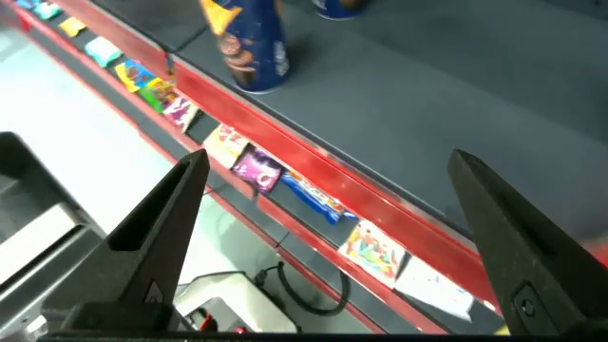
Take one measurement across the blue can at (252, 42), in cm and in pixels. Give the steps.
Real span ~ 5.7 cm
Endpoints: (220, 48), (284, 38)
Span in the image = sqrt((284 - 220)**2 + (48 - 38)**2) = 65 px
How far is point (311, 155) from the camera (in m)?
0.297
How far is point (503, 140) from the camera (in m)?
0.272
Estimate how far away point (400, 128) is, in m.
0.287
